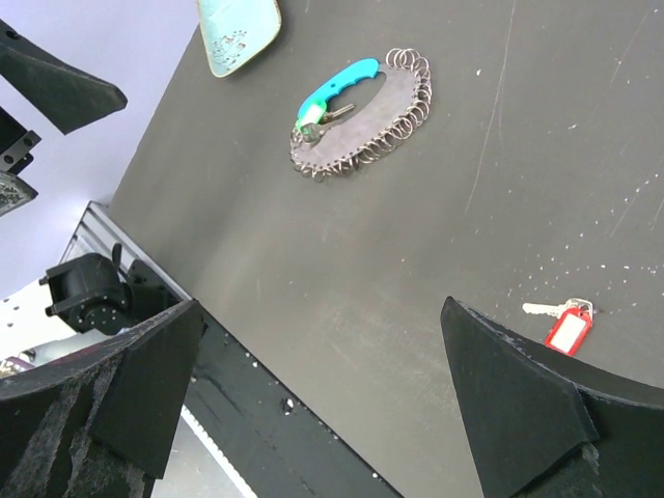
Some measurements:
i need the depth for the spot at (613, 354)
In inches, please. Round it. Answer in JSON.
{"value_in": 13}

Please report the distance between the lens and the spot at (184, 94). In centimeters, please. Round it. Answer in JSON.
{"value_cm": 68}

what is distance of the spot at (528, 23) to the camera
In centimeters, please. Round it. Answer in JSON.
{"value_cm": 40}

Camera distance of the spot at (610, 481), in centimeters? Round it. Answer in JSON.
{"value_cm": 6}

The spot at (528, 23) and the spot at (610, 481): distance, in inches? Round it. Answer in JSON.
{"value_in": 18}

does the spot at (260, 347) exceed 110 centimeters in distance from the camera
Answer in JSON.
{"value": false}

